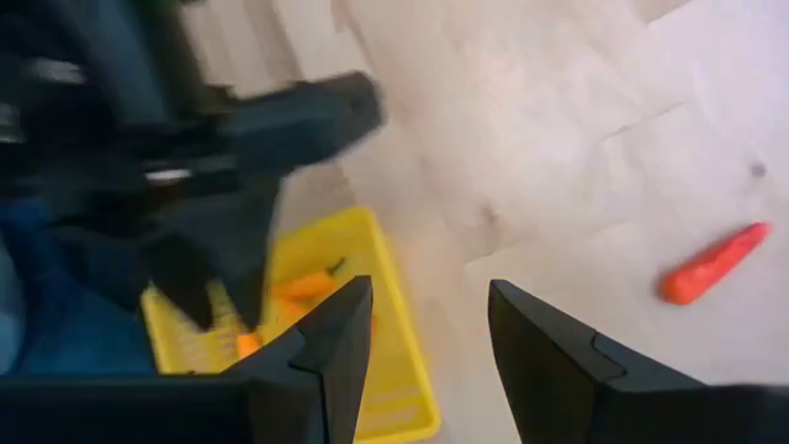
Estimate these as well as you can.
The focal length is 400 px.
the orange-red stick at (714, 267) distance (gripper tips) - 6.4 in
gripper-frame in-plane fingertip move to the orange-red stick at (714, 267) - right: 5.5 in, down: 1.2 in
